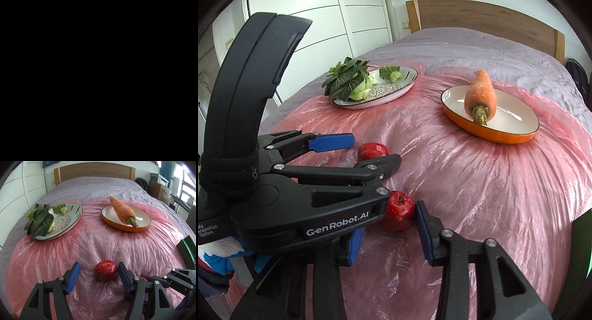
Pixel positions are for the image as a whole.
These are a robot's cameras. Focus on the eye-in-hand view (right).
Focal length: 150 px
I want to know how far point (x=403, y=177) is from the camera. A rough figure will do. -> 14 centimeters
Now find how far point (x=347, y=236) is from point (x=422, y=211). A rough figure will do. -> 5 centimeters
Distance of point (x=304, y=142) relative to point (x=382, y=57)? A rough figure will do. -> 55 centimeters
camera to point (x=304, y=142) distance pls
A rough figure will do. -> 13 centimeters
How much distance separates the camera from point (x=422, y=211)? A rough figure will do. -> 10 centimeters
